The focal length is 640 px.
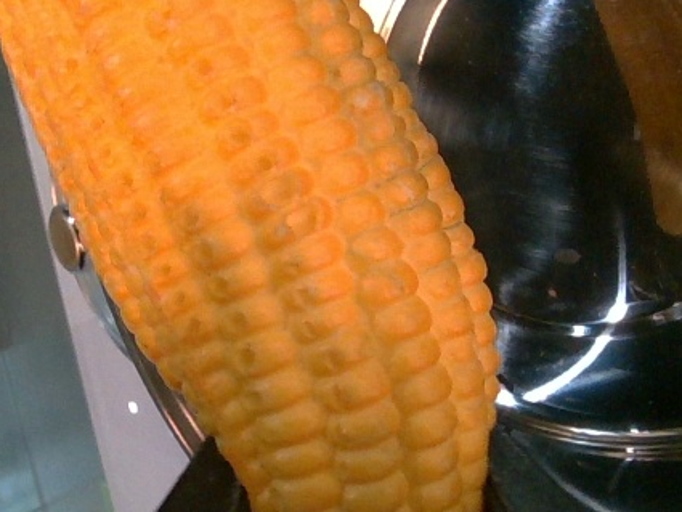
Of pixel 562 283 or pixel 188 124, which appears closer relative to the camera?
pixel 188 124

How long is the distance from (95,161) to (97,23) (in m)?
0.01

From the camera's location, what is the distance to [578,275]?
0.21 meters

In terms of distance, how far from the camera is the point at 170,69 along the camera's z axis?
6.6cm

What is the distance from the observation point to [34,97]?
0.242 feet

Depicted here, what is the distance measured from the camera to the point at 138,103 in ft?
0.22

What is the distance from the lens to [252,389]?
0.222 ft

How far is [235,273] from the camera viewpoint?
67mm

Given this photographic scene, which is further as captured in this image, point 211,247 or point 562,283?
point 562,283

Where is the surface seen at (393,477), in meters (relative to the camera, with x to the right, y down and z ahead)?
(0.006, 0.024, 0.069)

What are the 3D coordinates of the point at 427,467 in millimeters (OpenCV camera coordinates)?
(9, 23, 71)

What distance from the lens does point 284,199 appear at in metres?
0.07

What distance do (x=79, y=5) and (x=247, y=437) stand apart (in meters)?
0.05

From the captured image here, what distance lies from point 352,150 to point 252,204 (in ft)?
0.04

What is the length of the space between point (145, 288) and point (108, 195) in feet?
0.04

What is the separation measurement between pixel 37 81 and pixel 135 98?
0.01m

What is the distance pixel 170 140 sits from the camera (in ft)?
0.22

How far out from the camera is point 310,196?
0.07 meters

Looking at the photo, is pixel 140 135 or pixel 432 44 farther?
pixel 432 44

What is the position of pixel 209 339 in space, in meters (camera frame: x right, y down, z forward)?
(-0.014, 0.009, 0.069)

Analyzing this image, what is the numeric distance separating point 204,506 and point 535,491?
1.40 inches
